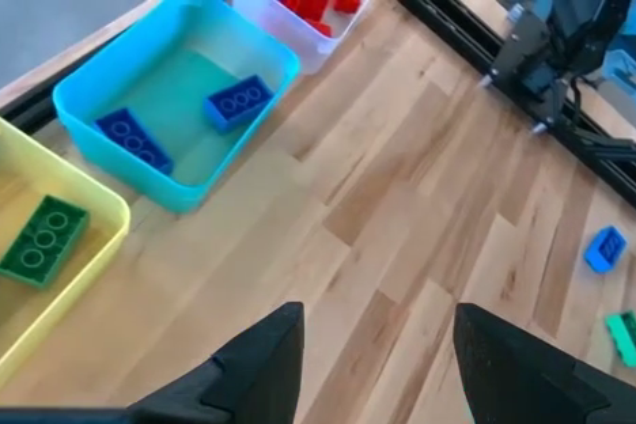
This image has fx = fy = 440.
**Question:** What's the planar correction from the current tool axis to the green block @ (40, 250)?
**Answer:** left: 9.0 inches, then down: 2.1 inches

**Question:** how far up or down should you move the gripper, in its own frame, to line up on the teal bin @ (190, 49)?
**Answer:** up: 3.7 inches

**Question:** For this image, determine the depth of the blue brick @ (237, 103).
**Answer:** roughly 16.5 inches

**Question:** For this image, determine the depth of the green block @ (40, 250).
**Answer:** roughly 12.3 inches

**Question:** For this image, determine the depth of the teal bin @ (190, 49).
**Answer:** roughly 17.5 inches

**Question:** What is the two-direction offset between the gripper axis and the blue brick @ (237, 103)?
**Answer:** left: 4.6 inches, then up: 1.7 inches

